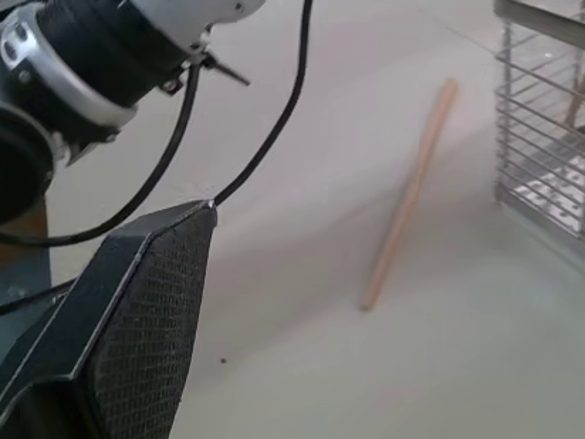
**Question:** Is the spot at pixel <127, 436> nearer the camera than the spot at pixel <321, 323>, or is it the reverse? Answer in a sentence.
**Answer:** It looks like the spot at pixel <127, 436> is nearer.

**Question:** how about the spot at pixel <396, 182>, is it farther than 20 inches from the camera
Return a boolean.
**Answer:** False

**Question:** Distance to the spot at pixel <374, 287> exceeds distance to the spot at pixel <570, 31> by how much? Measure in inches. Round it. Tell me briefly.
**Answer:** Roughly 4 inches.

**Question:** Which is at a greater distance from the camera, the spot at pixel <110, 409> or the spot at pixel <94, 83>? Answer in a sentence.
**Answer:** The spot at pixel <94, 83> lies farther out.

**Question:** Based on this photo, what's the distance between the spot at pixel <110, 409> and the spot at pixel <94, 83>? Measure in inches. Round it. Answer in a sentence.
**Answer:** They're about 8 inches apart.

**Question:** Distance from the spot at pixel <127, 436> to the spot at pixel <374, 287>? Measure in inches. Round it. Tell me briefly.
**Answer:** roughly 10 inches

